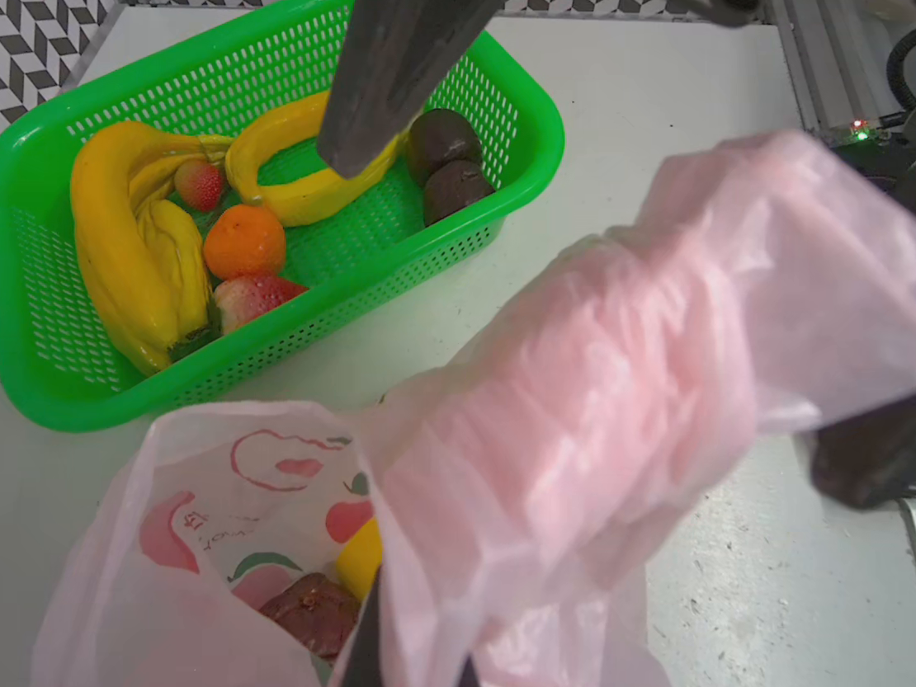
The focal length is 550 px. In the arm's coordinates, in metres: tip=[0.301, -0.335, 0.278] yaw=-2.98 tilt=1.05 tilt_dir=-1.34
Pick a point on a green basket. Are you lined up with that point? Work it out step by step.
Green basket: pixel (23, 177)
Where the gripper would land, going straight down: (392, 595)
Error right in the image ≈ -0.291 m
Error up in the image ≈ 0.272 m
Image right, in the arm's axes = (cos(yaw), sin(yaw)) = (cos(-2.98), sin(-2.98)) = (-0.987, -0.161)
Image up, in the arm's axes = (-sin(yaw), cos(yaw)) = (0.161, -0.987)
Move = error right × image right + error up × image up = -0.291 × (-0.987, -0.161) + 0.272 × (0.161, -0.987) = (0.331, -0.222) m
New position = tip + move = (0.301, -0.335) + (0.331, -0.222) = (0.632, -0.557) m
Distance to move = √(0.331² + (-0.222)²) = 0.399 m
Lined up (within 0.02 m)? 0.399 ≥ 0.02, so no
